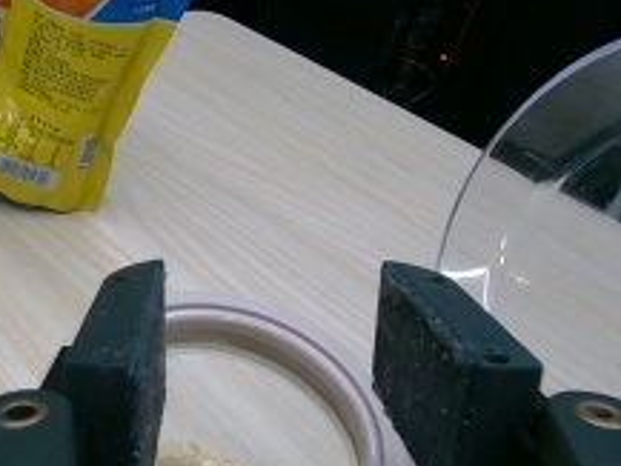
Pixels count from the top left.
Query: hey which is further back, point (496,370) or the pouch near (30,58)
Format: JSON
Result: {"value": "pouch near (30,58)"}
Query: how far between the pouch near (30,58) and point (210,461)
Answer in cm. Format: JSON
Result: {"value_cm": 20.1}
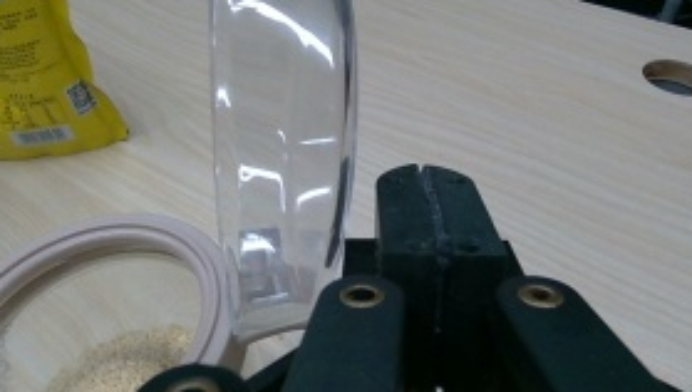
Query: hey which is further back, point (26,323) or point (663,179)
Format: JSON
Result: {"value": "point (663,179)"}
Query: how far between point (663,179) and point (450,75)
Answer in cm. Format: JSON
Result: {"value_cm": 16.1}
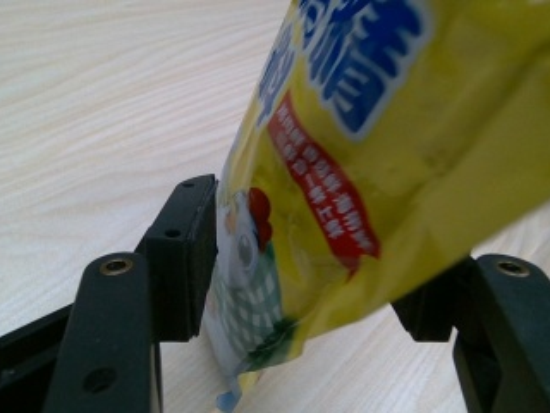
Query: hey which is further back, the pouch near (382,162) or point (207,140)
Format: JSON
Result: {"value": "point (207,140)"}
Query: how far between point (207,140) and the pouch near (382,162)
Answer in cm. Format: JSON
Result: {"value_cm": 20.5}
